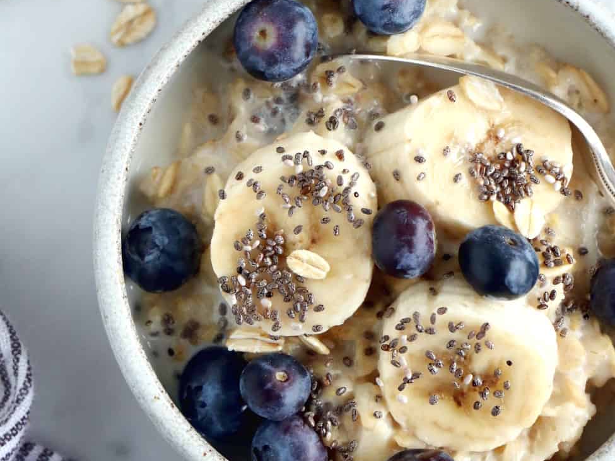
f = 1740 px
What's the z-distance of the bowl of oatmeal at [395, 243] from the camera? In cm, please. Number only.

36.4

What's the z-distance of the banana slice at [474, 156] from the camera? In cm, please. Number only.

38.4

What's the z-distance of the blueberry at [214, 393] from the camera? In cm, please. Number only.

38.0

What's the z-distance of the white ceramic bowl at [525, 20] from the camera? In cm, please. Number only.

40.5

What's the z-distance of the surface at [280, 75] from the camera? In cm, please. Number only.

38.3

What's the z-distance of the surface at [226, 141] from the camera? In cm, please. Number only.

39.0

